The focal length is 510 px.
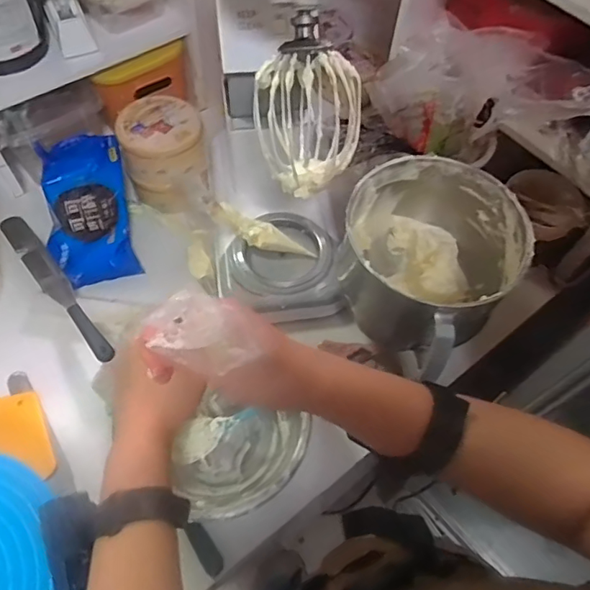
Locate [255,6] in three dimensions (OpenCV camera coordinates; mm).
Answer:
(-49, -362, 636)

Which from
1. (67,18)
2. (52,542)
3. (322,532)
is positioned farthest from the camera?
(322,532)

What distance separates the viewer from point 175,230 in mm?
855

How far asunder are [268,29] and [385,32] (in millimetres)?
452

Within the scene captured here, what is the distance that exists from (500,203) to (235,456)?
49.2 cm

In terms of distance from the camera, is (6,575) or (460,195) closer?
(6,575)

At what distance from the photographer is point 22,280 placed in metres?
0.779

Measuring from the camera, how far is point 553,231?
0.816 m

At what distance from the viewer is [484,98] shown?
696 mm

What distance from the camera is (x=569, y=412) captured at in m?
0.907

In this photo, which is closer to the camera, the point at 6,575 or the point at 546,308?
the point at 6,575

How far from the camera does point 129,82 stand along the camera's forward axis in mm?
871

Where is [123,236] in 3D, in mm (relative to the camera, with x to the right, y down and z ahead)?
(-273, -93, 808)

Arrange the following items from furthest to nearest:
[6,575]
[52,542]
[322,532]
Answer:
[322,532] → [6,575] → [52,542]

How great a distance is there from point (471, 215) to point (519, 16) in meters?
0.294

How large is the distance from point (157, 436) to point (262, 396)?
0.406ft

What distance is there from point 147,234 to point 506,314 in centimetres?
63.5

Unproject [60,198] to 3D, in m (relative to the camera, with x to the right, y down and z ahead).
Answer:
(-0.372, -0.152, 0.803)

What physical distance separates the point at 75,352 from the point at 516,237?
62.7 cm

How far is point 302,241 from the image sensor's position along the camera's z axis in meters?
0.823

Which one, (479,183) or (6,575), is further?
(479,183)

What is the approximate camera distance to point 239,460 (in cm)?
68.1

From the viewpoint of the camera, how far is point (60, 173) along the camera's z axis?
814 mm
